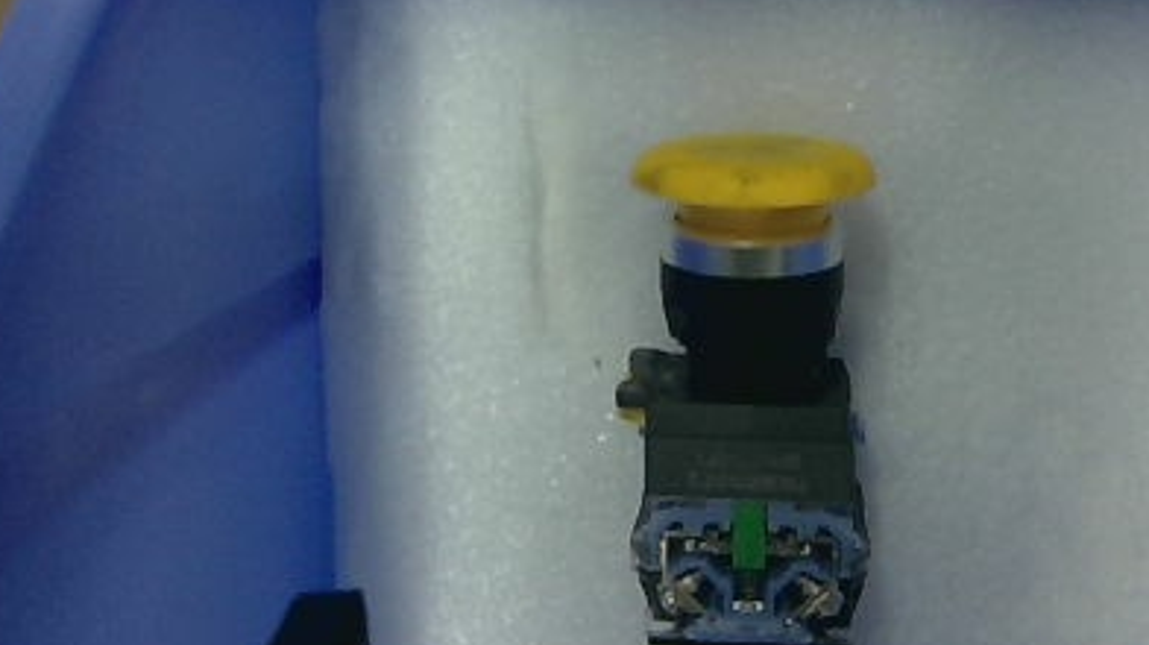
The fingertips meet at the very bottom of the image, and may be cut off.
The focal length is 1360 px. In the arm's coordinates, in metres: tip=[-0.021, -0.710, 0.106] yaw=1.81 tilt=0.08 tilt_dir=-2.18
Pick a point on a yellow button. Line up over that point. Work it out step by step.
Yellow button: at (748, 391)
Spot straight below the gripper: (767, 481)
Offset right in the image ≈ -0.003 m
Offset up in the image ≈ 0.013 m
Image right, in the arm's axes = (cos(yaw), sin(yaw)) = (cos(1.81), sin(1.81)) = (-0.237, 0.972)
Image up, in the arm's axes = (-sin(yaw), cos(yaw)) = (-0.972, -0.237)
Move = offset right × image right + offset up × image up = -0.003 × (-0.237, 0.972) + 0.013 × (-0.972, -0.237) = (-0.012, -0.006) m
New position = tip + move = (-0.021, -0.710) + (-0.012, -0.006) = (-0.033, -0.716) m
Distance to move = √((-0.012)² + (-0.006)²) = 0.013 m
Lined up before moving (within 0.02 m)? 0.013 < 0.02, so yes
